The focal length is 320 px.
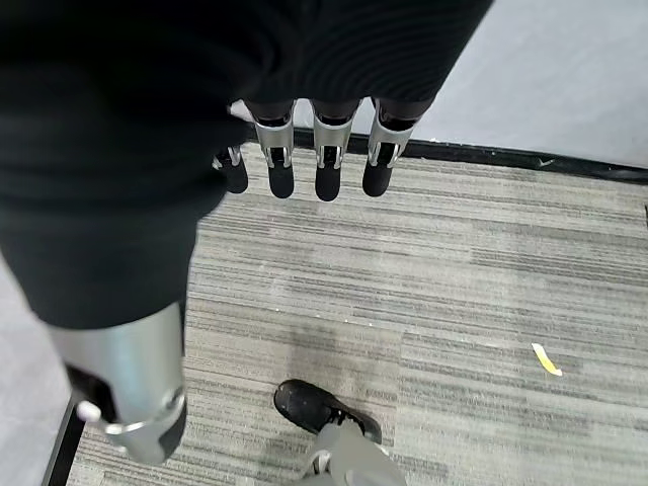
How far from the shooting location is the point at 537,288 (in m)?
0.594

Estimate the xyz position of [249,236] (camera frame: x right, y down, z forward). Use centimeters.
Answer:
(-12.4, -4.7, 67.2)

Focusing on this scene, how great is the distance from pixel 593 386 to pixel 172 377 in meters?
0.713

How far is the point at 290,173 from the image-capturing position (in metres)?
0.176

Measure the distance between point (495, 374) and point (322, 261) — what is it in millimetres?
362

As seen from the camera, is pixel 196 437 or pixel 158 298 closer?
pixel 158 298

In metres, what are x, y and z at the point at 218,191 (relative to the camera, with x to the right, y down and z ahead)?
(-0.019, -0.014, 0.069)

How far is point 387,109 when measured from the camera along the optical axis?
0.106 meters

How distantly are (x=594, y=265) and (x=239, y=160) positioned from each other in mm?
729

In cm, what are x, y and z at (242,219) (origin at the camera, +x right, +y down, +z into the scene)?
(-14.2, -8.5, 68.7)

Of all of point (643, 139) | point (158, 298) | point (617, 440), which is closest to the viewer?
point (158, 298)

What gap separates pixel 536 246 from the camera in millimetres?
620

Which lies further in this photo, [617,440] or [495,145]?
[495,145]

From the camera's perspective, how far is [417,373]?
56.0 centimetres

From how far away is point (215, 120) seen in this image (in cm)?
6.1

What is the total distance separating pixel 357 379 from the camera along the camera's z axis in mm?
564

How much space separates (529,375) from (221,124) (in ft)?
2.178

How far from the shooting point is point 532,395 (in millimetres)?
537

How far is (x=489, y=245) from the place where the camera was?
627 millimetres

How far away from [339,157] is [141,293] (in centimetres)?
13.2

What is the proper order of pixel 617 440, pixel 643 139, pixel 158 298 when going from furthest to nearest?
pixel 643 139
pixel 617 440
pixel 158 298

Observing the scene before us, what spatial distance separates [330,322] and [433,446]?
258mm

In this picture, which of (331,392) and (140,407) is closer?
(140,407)
